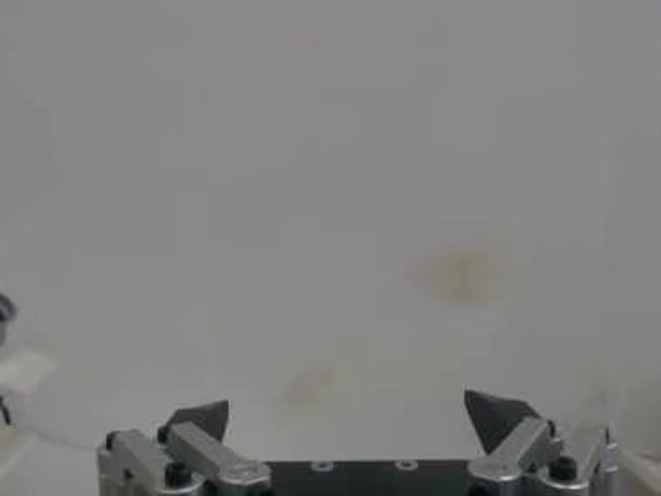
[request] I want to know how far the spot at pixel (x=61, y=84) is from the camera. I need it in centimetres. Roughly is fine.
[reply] The camera is 74 cm from the spot at pixel (x=61, y=84).
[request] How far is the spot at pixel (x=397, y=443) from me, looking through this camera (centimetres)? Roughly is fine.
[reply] It's roughly 73 cm from the lens.
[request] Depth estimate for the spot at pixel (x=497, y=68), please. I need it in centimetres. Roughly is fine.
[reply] It's roughly 70 cm from the lens.
